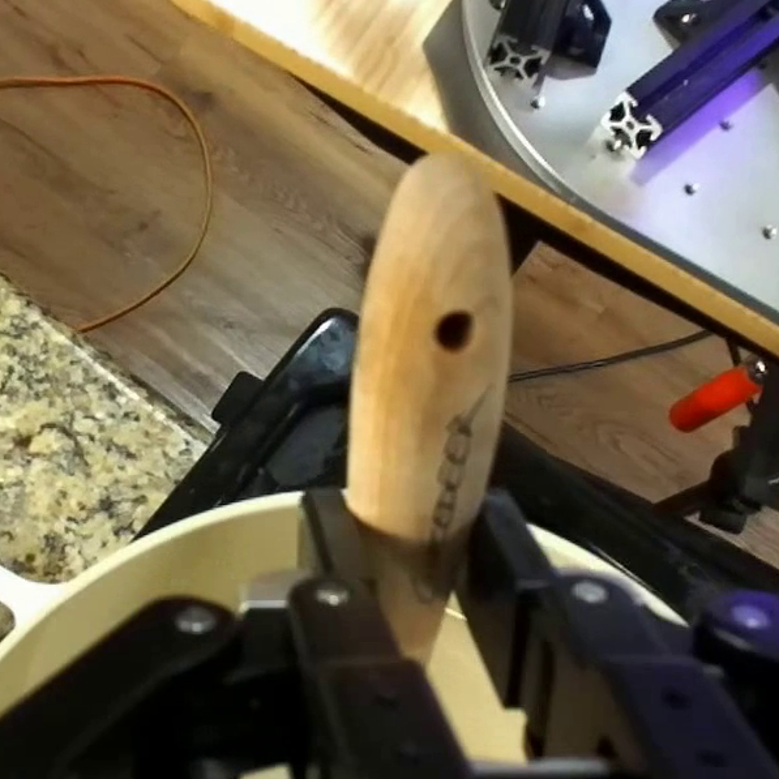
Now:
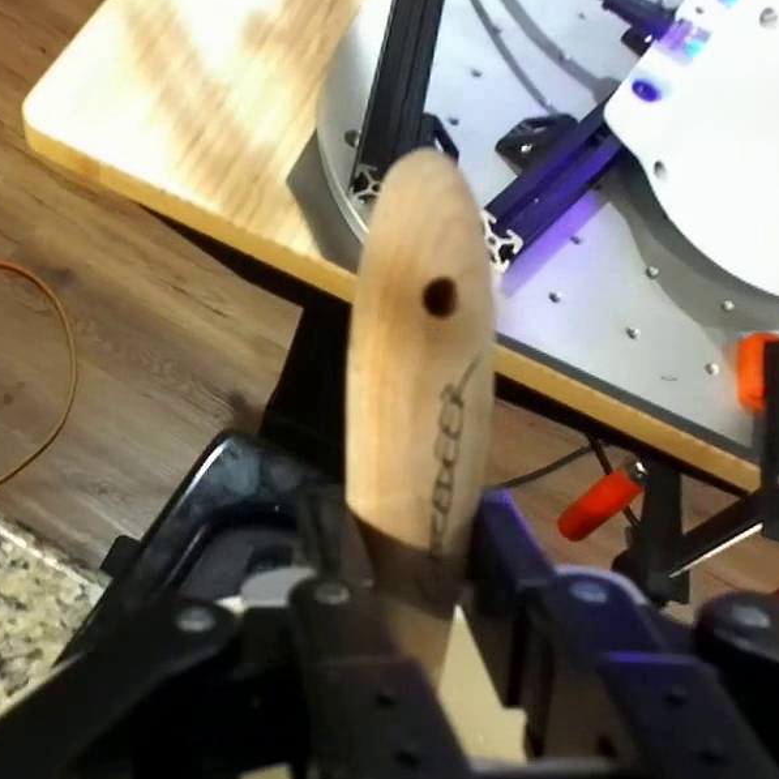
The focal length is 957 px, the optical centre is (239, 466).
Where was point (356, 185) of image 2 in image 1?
[494, 56]
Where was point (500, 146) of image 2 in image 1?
[658, 15]
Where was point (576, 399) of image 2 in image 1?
[696, 298]
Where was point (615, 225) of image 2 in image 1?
[773, 110]
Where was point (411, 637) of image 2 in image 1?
moved
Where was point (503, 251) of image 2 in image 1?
[639, 136]
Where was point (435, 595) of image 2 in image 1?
moved
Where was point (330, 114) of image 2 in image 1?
out of view
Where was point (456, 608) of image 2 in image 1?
moved
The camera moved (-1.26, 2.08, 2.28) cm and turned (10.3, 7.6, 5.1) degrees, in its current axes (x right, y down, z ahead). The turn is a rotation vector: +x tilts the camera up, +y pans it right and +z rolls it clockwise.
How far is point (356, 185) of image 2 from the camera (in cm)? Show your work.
In image 1: (494, 56)
Lens distortion: small
Without the rotation = (494, 56) rotated by (-10.3, -7.6, -5.1) degrees = (324, 240)
Disparity in y = 240 - 185 = 55 px
Pixels from centre = 240 - 466 = -226 px
Depth = (focal length * move down - pixels from centre * move ahead) / disparity = (957 * 2.08 - (-226) * 2.28) / 55 = (1990.56 - (-515.28)) / 55 = 2505.84 / 55 = 45.6 cm
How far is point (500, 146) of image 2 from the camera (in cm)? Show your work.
In image 1: (658, 15)
Lens distortion: small
Without the rotation = (658, 15) rotated by (-10.3, -7.6, -5.1) degrees = (463, 199)
Disparity in y = 199 - 146 = 53 px
Pixels from centre = 199 - 466 = -267 px
Depth = (focal length * move down - pixels from centre * move ahead) / disparity = (957 * 2.08 - (-267) * 2.28) / 53 = (1990.56 - (-608.76)) / 53 = 2599.32 / 53 = 49.0 cm
